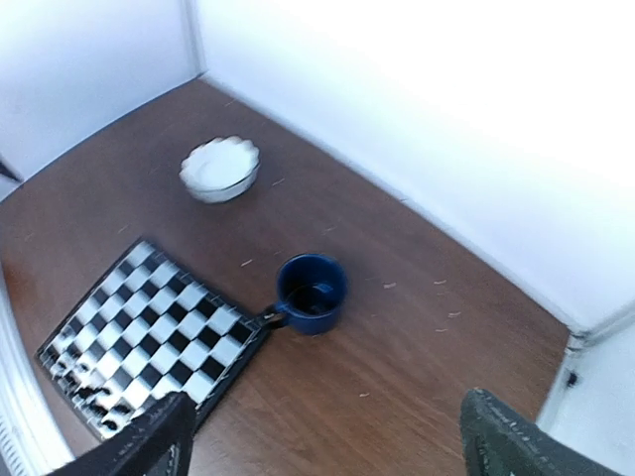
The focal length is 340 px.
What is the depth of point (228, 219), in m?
0.58
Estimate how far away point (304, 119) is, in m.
0.71
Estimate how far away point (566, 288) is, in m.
0.49
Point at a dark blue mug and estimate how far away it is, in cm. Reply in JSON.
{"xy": [312, 285], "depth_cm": 48.5}
